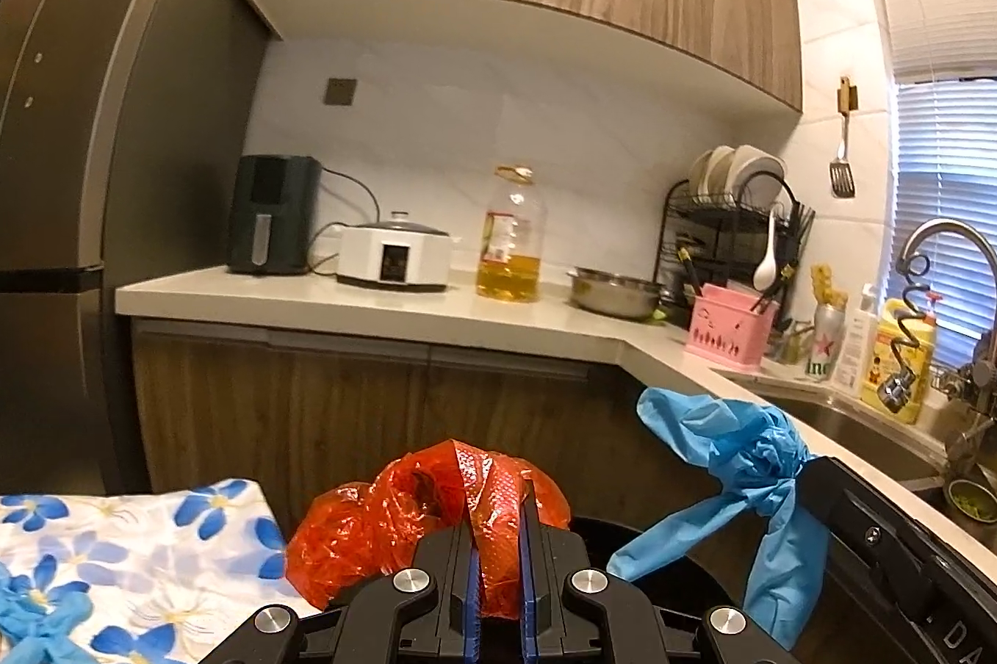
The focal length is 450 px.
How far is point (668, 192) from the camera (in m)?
1.269
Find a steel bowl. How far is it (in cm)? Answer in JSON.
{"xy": [616, 289], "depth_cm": 109.3}
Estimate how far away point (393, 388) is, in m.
0.767
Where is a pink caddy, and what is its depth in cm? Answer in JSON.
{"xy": [729, 327], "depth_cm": 72.7}
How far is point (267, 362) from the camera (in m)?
0.716
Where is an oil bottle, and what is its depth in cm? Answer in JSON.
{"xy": [513, 233], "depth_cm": 103.1}
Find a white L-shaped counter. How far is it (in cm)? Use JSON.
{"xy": [374, 307], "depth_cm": 70.4}
